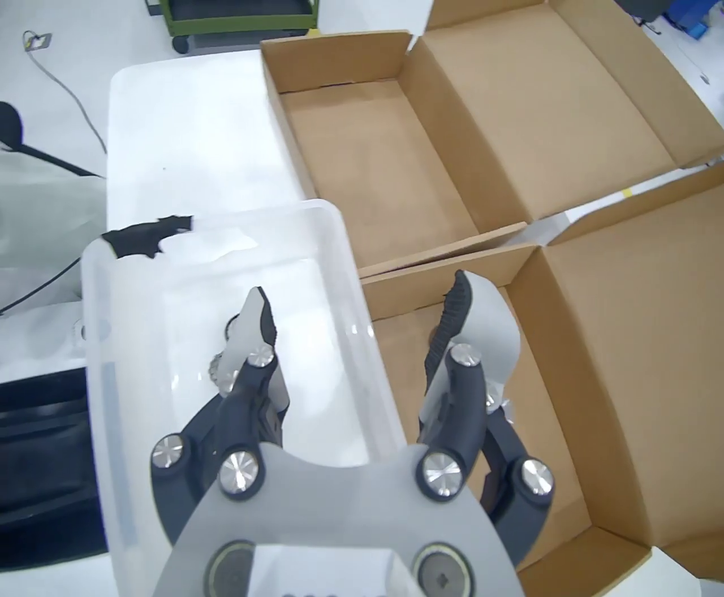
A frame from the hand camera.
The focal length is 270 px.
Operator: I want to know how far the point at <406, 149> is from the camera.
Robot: Around 36.7 centimetres
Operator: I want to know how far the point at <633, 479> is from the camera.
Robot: Around 21.5 centimetres
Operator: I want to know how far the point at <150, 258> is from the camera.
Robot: Around 21.8 centimetres
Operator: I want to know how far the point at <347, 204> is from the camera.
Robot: Around 33.0 centimetres
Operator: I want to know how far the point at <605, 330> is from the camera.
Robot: Around 24.0 centimetres
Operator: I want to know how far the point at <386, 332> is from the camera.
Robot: Around 29.6 centimetres
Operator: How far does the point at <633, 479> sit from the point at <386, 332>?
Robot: Around 26.5 centimetres
